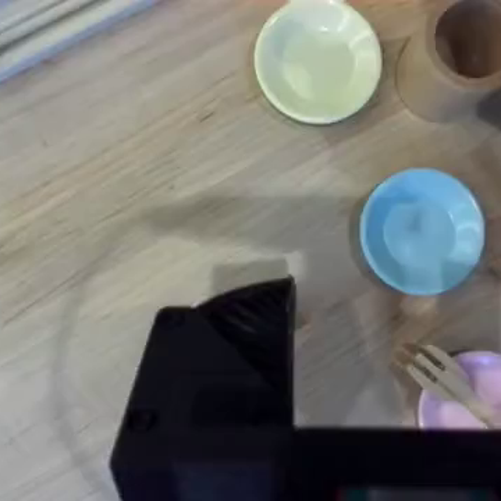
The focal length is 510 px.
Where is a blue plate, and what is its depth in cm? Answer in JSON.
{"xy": [420, 228], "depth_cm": 32.6}
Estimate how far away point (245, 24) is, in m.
0.329
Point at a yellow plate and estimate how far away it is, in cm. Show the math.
Pixel: (319, 61)
Opposite edges: (252, 62), (382, 62)
Apparent size = 382 − 252 = 130 px
Actual size ≈ 8.2 cm
Distance from the camera = focal length × actual size ÷ apparent size = 510 × 8.2 ÷ 130 = 32.2 cm
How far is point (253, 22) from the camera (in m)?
0.329
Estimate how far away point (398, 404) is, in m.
0.326
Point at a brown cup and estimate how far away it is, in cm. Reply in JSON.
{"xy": [468, 50], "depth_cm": 30.2}
